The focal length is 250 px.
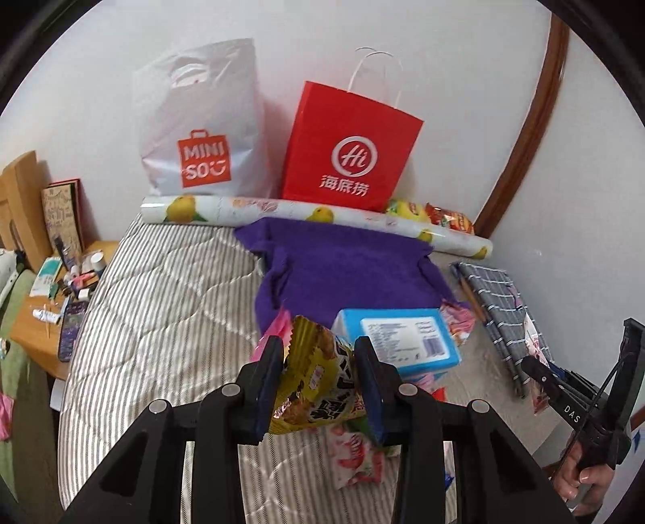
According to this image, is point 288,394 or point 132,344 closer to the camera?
point 288,394

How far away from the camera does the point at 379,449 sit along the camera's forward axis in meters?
0.21

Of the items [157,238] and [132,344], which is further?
[157,238]

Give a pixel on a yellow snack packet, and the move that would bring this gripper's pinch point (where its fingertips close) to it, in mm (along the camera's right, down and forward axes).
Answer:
(318, 382), offset (0, 9, -31)

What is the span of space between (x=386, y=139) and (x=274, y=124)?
0.24 metres

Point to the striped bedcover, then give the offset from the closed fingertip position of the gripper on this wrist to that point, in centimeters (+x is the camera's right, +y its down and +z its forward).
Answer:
[161, 302], offset (-20.9, -0.5, 15.1)

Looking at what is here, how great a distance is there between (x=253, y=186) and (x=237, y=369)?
314mm

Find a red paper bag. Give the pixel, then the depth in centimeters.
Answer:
(350, 145), 40.1 centimeters

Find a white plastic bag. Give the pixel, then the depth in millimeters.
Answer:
(201,125), 296 millimeters

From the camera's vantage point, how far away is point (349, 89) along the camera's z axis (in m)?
0.42

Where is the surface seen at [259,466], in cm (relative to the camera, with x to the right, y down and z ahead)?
(-5.7, 18.2, 18.7)

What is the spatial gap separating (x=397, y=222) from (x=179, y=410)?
19.96 inches

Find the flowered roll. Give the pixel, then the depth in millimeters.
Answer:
[281, 213], 416 millimeters

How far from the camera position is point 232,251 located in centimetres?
38.6

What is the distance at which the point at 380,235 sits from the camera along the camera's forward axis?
1.581ft

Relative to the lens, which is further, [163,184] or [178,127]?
[163,184]

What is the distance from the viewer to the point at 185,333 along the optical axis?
265 millimetres

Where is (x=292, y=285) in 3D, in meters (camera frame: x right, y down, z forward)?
(-0.037, 0.008, 0.362)

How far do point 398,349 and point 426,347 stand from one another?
0.04 meters

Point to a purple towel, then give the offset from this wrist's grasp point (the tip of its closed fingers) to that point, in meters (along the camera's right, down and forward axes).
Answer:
(346, 265), offset (0.049, -0.060, 0.298)

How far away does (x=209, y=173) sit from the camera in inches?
14.32

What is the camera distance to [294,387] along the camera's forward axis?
0.10 metres

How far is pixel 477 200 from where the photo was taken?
0.69m
